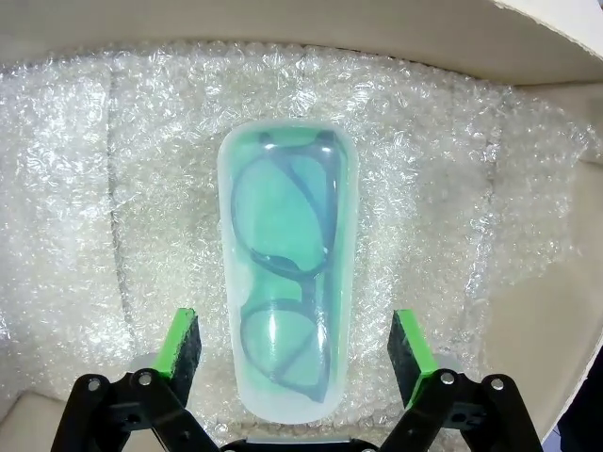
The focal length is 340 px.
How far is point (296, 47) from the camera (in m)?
0.15
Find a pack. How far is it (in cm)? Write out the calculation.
Position in the image: (285, 301)
Endpoints: (224, 272), (352, 272)
Apparent span = 352 - 224 = 128 px
True span ~ 6.4 cm
Depth = focal length * true span / apparent span = 340 * 6.4 / 128 = 17.0 cm
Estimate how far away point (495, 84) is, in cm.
15.7
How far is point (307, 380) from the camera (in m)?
0.18
